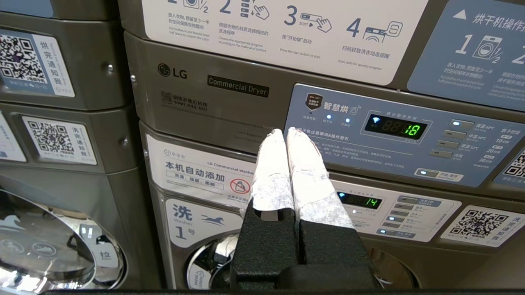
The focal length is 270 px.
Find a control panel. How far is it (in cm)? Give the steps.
Location: (402, 135)
Edges: (286, 118), (503, 157)
Size in the image = √((503 − 286)² + (157 − 118)²) = 220 px
Physical size ≈ 27.9 cm
Distance from the camera = focal length × physical size / size in the image = 270 × 27.9 / 220 = 34.2 cm
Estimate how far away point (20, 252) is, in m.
0.672
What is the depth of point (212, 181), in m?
0.423
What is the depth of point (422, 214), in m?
0.409
